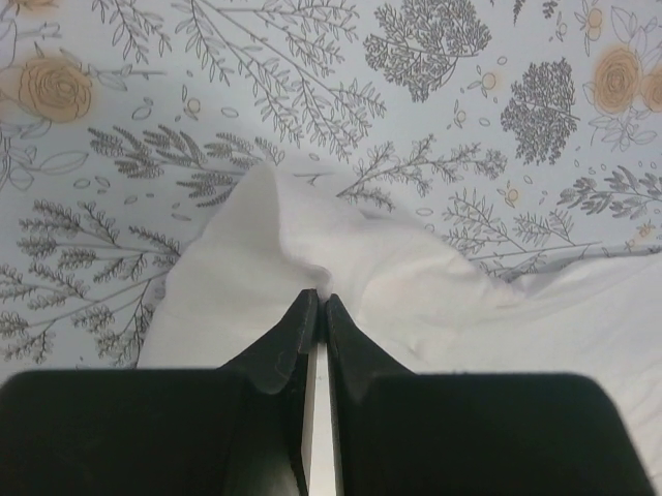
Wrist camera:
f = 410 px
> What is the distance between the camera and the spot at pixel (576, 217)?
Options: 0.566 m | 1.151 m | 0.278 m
0.278 m
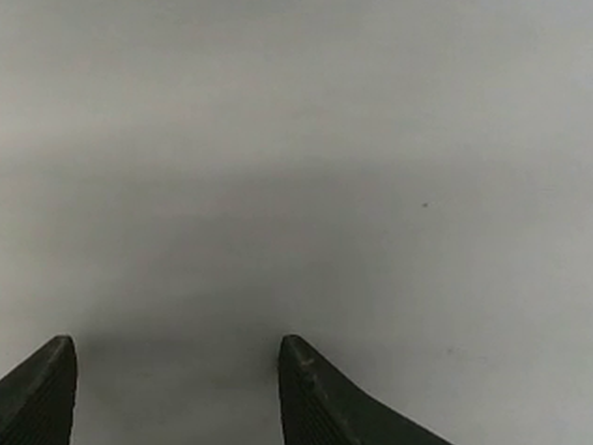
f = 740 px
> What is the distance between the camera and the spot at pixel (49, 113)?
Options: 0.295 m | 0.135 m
0.135 m
